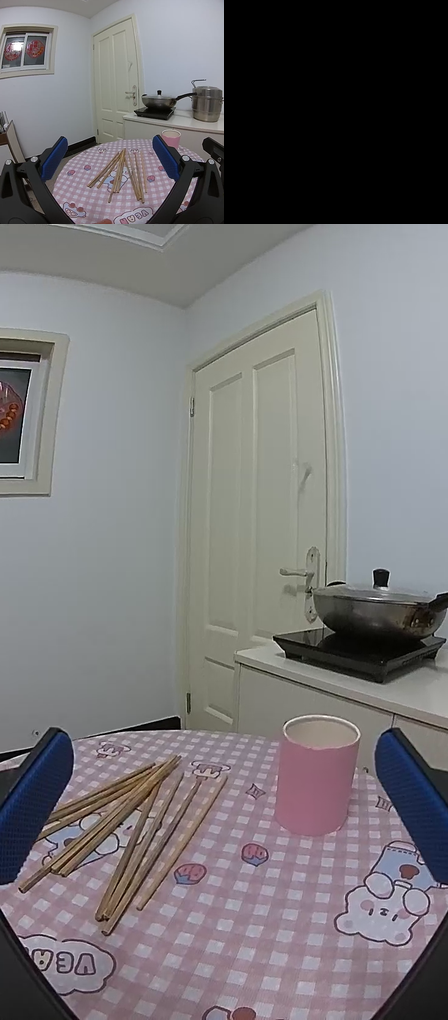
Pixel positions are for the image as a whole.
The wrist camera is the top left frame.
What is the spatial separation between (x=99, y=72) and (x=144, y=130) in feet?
4.202

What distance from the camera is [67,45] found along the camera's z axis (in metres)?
1.371

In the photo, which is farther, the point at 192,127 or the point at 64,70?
the point at 64,70

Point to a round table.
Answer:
(82, 203)

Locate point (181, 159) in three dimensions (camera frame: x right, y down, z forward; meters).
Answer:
(0.055, 0.039, 0.065)

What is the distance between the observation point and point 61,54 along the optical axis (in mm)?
1337

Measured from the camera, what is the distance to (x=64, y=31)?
1262 millimetres

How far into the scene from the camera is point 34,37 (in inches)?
39.57

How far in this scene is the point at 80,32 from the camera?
1476 mm

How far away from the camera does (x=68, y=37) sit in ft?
4.438

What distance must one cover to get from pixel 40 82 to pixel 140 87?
1.337 metres

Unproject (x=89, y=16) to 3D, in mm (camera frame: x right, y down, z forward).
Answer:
(-444, -1907, 1445)

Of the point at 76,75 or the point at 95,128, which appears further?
the point at 95,128

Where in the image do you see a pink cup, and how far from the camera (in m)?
[172,138], 0.335 m

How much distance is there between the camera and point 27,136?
111.8cm

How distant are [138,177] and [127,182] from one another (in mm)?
43

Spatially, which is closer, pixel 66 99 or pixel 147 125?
pixel 147 125

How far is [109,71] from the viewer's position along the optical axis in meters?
1.483

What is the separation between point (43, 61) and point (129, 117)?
4.823 ft
